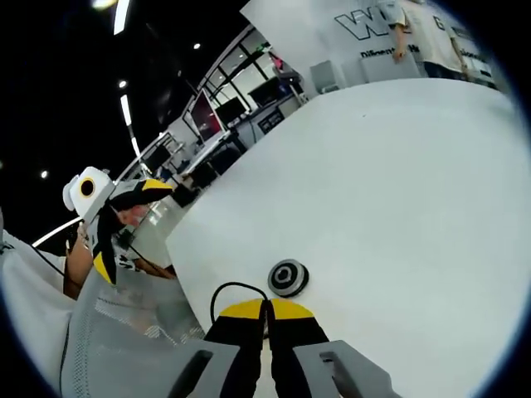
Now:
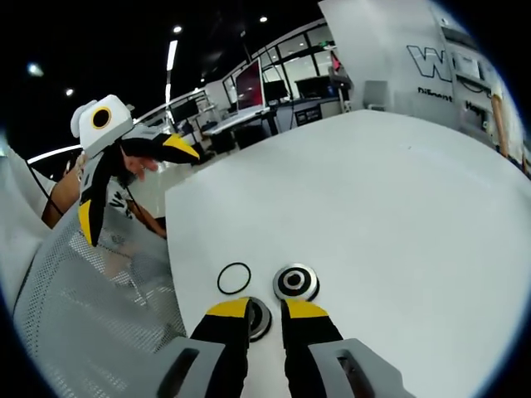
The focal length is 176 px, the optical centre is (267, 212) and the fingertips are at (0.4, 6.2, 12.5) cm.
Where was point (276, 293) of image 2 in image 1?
[271, 289]
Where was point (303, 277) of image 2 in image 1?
[290, 270]
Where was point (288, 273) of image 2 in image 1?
[277, 270]
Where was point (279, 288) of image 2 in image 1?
[272, 284]
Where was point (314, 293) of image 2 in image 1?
[303, 281]
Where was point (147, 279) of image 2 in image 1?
[174, 324]
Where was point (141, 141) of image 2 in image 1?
[125, 195]
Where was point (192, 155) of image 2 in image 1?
[168, 188]
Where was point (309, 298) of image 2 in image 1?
[300, 285]
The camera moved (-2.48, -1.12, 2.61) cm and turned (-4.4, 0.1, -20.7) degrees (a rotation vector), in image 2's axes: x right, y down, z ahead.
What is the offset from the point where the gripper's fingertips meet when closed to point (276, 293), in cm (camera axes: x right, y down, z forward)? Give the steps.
In image 1: (271, 289)
Lens distortion: too large to triangulate
Depth ≈ 14.8 cm
Right of the camera ≈ 0.9 cm
Down from the camera ≈ 7.5 cm
Offset = (right, down, depth) − fingertips = (0.9, 7.5, 14.8) − (0.4, 6.2, 12.5) = (0.5, 1.3, 2.3) cm
Between the fingers? no
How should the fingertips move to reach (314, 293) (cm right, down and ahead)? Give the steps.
In image 1: (303, 281)
Lens distortion: too large to triangulate
Depth ≈ 14.3 cm
Right of the camera ≈ 4.3 cm
Down from the camera ≈ 7.3 cm
Offset = (right, down, depth) − fingertips = (4.3, 7.3, 14.3) − (0.4, 6.2, 12.5) = (3.9, 1.1, 1.8) cm
Between the fingers? no
